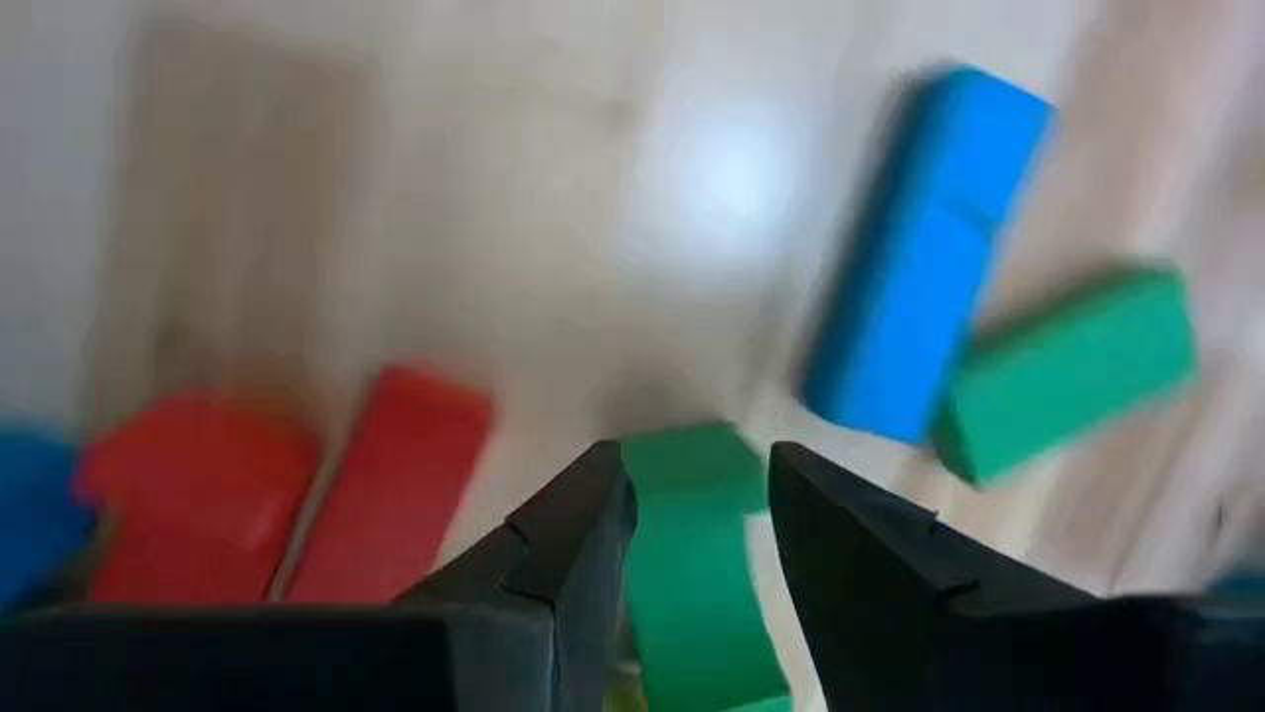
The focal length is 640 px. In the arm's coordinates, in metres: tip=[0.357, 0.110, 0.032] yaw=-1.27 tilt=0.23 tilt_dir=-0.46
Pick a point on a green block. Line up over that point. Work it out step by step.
Green block: at (690, 533)
Spot straight below the gripper: (667, 417)
Gap right in the picture ≈ -0.001 m
Gap up in the picture ≈ -0.013 m
Picture right, in the arm's axes = (cos(yaw), sin(yaw)) = (cos(-1.27), sin(-1.27)) = (0.296, -0.955)
Picture up, in the arm's axes = (-sin(yaw), cos(yaw)) = (0.955, 0.296)
Move = gap right × picture right + gap up × picture up = -0.001 × (0.296, -0.955) + (-0.013) × (0.955, 0.296) = (-0.013, -0.003) m
New position = tip + move = (0.357, 0.110) + (-0.013, -0.003) = (0.344, 0.107) m
Distance to move = √((-0.013)² + (-0.003)²) = 0.013 m
Lined up before the move (within 0.02 m)? 0.013 < 0.02, so yes
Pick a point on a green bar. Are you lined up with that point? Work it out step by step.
Green bar: at (1068, 372)
Spot straight below the gripper: (667, 417)
Gap right in the picture ≈ 0.089 m
Gap up in the picture ≈ 0.010 m
Picture right, in the arm's axes = (cos(yaw), sin(yaw)) = (cos(-1.27), sin(-1.27)) = (0.296, -0.955)
Picture up, in the arm's axes = (-sin(yaw), cos(yaw)) = (0.955, 0.296)
Move = gap right × picture right + gap up × picture up = 0.089 × (0.296, -0.955) + 0.010 × (0.955, 0.296) = (0.036, -0.082) m
New position = tip + move = (0.357, 0.110) + (0.036, -0.082) = (0.393, 0.028) m
Distance to move = √(0.036² + (-0.082)²) = 0.090 m
Lined up (within 0.02 m)? 0.090 ≥ 0.02, so no
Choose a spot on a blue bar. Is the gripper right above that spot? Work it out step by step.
Blue bar: at (926, 250)
Spot straight below the gripper: (667, 417)
Gap right in the picture ≈ 0.051 m
Gap up in the picture ≈ 0.036 m
Picture right, in the arm's axes = (cos(yaw), sin(yaw)) = (cos(-1.27), sin(-1.27)) = (0.296, -0.955)
Picture up, in the arm's axes = (-sin(yaw), cos(yaw)) = (0.955, 0.296)
Move = gap right × picture right + gap up × picture up = 0.051 × (0.296, -0.955) + 0.036 × (0.955, 0.296) = (0.049, -0.038) m
New position = tip + move = (0.357, 0.110) + (0.049, -0.038) = (0.406, 0.072) m
Distance to move = √(0.049² + (-0.038)²) = 0.062 m
Lined up (within 0.02 m)? 0.062 ≥ 0.02, so no
